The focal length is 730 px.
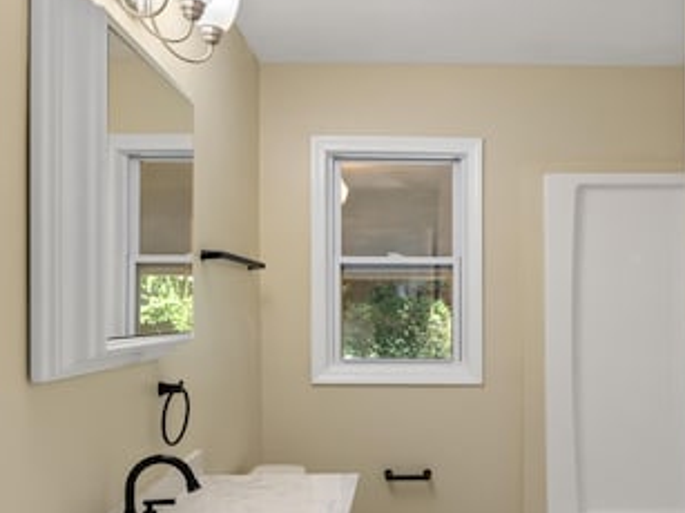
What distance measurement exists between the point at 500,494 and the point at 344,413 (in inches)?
29.7

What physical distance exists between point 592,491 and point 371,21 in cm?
211

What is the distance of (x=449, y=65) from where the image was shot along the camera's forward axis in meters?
3.14

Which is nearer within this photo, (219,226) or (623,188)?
(219,226)

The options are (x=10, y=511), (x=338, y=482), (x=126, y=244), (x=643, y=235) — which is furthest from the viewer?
(x=643, y=235)

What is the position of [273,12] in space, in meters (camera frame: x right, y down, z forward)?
(-0.23, -0.87, 2.70)

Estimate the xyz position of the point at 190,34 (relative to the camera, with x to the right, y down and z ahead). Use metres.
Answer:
(-0.40, -0.60, 2.07)

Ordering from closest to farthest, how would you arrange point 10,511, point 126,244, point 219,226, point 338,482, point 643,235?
point 10,511
point 126,244
point 338,482
point 219,226
point 643,235

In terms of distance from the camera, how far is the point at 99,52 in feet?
5.02

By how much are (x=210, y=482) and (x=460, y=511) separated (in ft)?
4.43

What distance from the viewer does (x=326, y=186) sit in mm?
3200

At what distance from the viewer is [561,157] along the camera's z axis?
10.1 feet

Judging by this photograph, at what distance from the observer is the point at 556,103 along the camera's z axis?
3.10 metres

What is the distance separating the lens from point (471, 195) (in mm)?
3094

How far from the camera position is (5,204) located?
4.08ft

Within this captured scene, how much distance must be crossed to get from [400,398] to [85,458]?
1.75 meters

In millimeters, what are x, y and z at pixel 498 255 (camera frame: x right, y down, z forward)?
(681, -3, 3081)

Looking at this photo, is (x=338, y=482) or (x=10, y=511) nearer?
(x=10, y=511)

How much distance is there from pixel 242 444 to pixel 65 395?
1.43m

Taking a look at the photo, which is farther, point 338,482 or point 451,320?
point 451,320

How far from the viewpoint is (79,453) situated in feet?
4.89

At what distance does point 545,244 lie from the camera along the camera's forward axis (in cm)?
303

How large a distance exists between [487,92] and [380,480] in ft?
5.67
